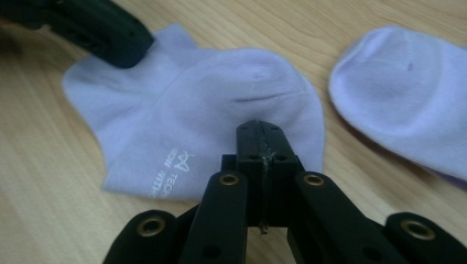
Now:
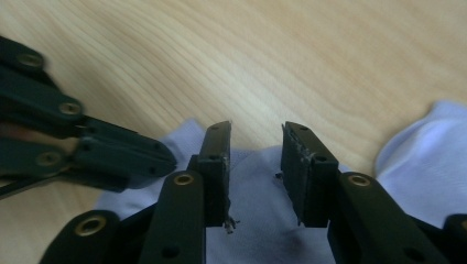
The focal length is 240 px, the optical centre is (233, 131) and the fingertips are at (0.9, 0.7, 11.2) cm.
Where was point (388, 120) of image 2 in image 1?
[343, 41]
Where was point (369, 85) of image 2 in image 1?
[328, 17]
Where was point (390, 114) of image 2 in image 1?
[345, 38]
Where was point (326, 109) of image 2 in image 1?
[291, 32]
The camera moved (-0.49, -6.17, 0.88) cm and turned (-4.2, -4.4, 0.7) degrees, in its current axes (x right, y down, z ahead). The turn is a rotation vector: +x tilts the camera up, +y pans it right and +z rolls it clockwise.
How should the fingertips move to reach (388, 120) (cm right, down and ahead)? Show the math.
Match in image 1: (343, 41)
Lens distortion: small
Without the rotation = (343, 41) rotated by (4.2, 4.4, -0.7) degrees = (369, 15)
Parallax in y = 15 − 120 = -105 px
Pixels from centre = 15 − 131 = -116 px
Depth = (focal length × move down − pixels from centre × move ahead) / parallax = (240 × (-6.17) − (-116) × 0.88) / (-105) = (-1480.8 − (-102.08)) / (-105) = -1378.72 / (-105) = 13.1 cm
Right of the camera = (x − centre x) × depth / focal length = (388 − 233) × 13.1 / 240 = 8.5 cm
Down from the camera = (y − centre y) × depth / focal length = (120 − 131) × 13.1 / 240 = -0.6 cm
Offset = (right, down, depth) − fingertips = (8.5, -0.6, 13.1) − (0.9, 0.7, 11.2) = (7.6, -1.3, 1.9) cm
Between the fingers? no
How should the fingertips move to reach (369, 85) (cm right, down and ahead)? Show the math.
Match in image 1: (328, 17)
Lens distortion: small
Without the rotation = (328, 17) rotated by (4.2, 4.4, -0.7) degrees = (353, -11)
Parallax in y = -11 − 85 = -96 px
Pixels from centre = -11 − 131 = -142 px
Depth = (focal length × move down − pixels from centre × move ahead) / parallax = (240 × (-6.17) − (-142) × 0.88) / (-96) = (-1480.8 − (-124.96)) / (-96) = -1355.84 / (-96) = 14.1 cm
Right of the camera = (x − centre x) × depth / focal length = (369 − 233) × 14.1 / 240 = 8.0 cm
Down from the camera = (y − centre y) × depth / focal length = (85 − 131) × 14.1 / 240 = -2.7 cm
Offset = (right, down, depth) − fingertips = (8.0, -2.7, 14.1) − (0.9, 0.7, 11.2) = (7.1, -3.4, 2.9) cm
Between the fingers? no
